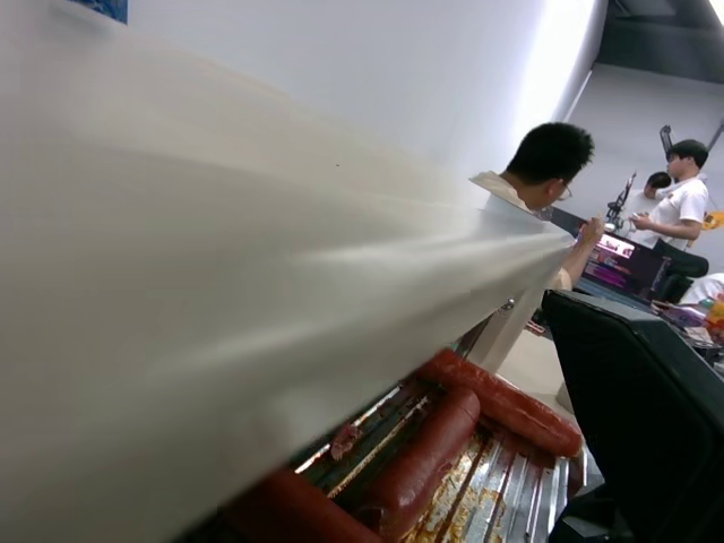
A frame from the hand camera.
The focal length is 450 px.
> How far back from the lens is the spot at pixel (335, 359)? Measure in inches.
4 inches
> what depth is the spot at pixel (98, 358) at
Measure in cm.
6 centimeters
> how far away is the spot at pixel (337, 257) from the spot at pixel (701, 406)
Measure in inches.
3 inches
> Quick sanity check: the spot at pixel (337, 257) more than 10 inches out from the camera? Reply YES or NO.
NO
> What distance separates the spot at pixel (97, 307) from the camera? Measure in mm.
73 millimeters
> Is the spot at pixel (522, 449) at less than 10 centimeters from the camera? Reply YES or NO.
NO
